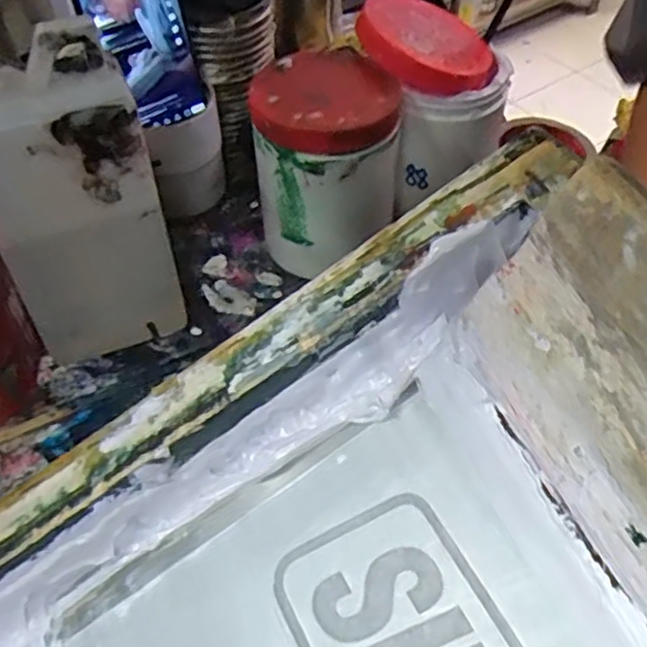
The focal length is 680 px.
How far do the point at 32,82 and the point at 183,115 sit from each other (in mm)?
207

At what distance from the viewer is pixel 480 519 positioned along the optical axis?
0.871 feet

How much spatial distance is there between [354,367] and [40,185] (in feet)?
0.66

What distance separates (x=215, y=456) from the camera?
305 millimetres

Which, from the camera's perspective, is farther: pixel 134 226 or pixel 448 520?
pixel 134 226

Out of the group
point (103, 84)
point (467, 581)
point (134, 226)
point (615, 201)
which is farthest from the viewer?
point (134, 226)

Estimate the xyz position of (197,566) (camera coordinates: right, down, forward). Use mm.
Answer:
(-53, 103, 299)

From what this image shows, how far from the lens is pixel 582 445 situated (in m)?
0.23

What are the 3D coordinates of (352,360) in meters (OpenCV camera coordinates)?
(0.013, 0.016, 0.302)

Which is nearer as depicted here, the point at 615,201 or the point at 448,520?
the point at 615,201

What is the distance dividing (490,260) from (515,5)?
237.6 cm

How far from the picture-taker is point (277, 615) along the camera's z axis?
0.28m

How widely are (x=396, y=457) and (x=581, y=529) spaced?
0.269 ft

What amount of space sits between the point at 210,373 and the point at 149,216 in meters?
0.16

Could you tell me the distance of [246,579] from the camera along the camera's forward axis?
0.947 feet

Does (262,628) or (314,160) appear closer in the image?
(262,628)

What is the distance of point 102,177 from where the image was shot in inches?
14.97

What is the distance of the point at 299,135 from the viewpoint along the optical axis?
1.375ft

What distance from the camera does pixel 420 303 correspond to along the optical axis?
0.30m

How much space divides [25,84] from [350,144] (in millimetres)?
185

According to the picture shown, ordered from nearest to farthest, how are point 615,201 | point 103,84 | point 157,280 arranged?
1. point 615,201
2. point 103,84
3. point 157,280

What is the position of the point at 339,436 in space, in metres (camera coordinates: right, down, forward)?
(0.007, 0.049, 0.304)

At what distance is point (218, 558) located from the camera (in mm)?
297
